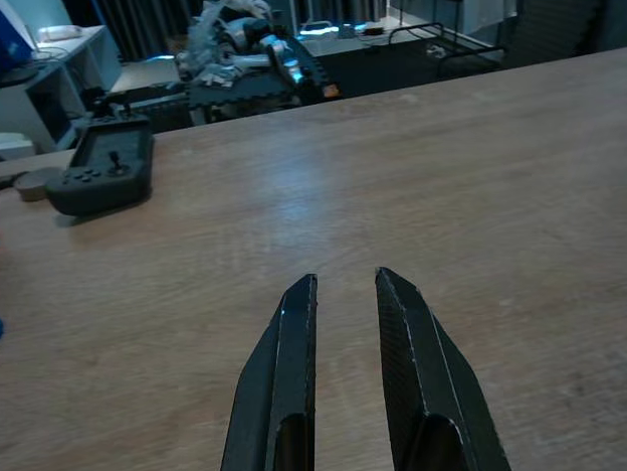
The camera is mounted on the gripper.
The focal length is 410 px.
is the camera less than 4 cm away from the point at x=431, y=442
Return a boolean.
False
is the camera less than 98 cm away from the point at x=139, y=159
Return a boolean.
True
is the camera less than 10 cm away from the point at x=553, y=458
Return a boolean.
False
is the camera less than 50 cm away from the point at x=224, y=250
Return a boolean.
True
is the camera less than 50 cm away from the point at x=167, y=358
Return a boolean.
True
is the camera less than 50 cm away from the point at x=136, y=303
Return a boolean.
True
